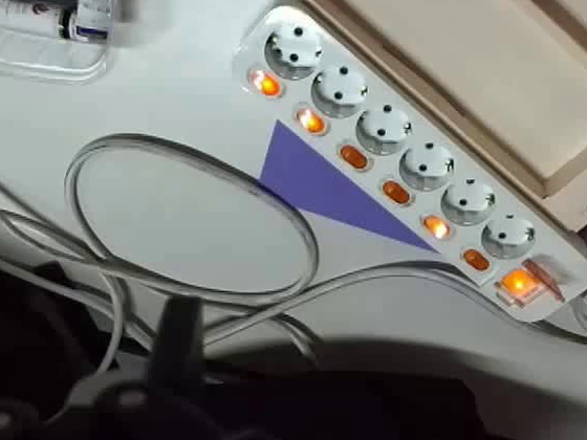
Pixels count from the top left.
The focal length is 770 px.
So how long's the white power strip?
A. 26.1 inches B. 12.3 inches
B
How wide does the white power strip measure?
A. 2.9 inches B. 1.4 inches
A
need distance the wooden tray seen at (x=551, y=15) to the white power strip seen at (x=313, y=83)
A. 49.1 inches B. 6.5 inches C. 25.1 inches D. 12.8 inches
B
